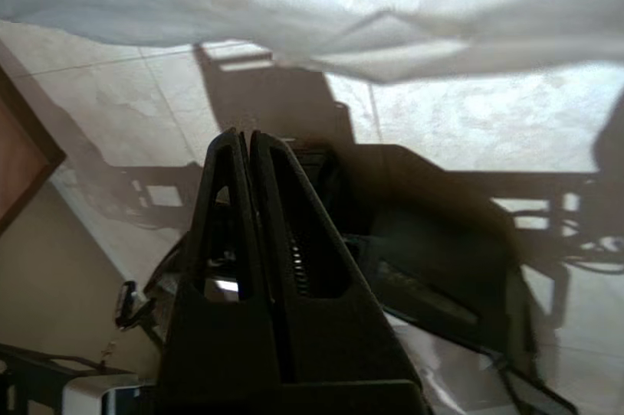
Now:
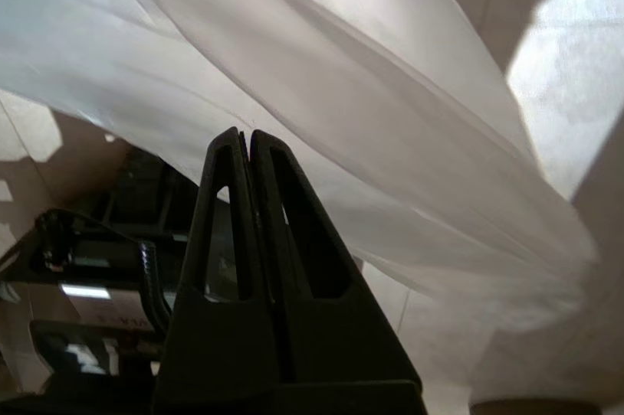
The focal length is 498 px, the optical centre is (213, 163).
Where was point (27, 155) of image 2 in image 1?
[194, 160]
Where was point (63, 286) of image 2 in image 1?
[218, 281]
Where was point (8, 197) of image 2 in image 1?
[177, 203]
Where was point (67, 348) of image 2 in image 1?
hidden
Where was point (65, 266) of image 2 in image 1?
[222, 261]
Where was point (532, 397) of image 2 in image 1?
out of view
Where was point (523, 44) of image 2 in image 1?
out of view
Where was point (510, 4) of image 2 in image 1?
out of view
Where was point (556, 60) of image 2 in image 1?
out of view
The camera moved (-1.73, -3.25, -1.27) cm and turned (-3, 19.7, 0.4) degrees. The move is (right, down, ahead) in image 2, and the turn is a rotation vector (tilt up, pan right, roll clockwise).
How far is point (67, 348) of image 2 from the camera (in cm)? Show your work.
Match in image 1: hidden, so can't triangulate
Estimated depth ≈ 69.3 cm
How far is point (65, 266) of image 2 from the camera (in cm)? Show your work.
Match in image 1: (222, 261)
Lens distortion: small
Corrected for the turn = (222, 261) rotated by (3, -19.7, -0.4) degrees = (46, 239)
Shift in y = 239 − 266 = -27 px
Pixels from centre = 239 − 163 = 76 px
Depth = (focal length × move down − pixels from centre × move ahead) / shift = (498 × (-3.25) − 76 × (-1.27)) / (-27) = (-1618.5 − (-96.52)) / (-27) = -1521.98 / (-27) = 56.4 cm
